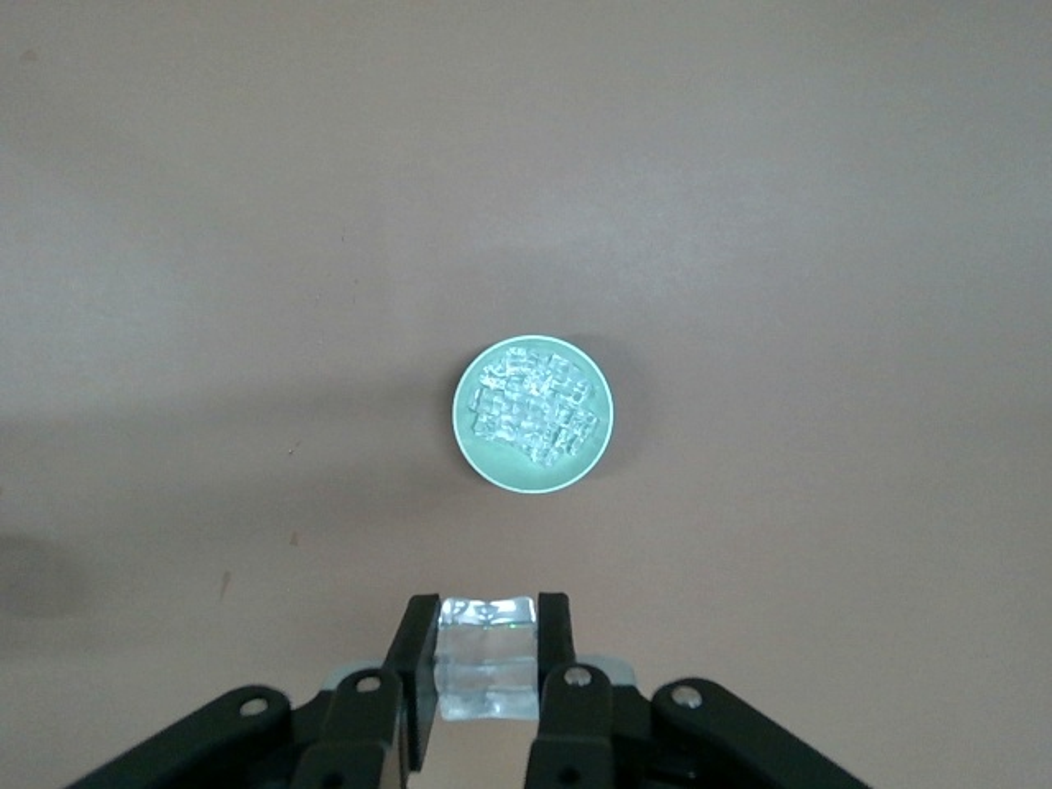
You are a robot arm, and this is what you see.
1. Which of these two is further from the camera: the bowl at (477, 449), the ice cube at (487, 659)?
The bowl is further.
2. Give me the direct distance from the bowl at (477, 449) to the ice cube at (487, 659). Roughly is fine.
Estimated: 0.42 m.
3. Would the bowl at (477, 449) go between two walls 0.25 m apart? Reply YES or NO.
YES
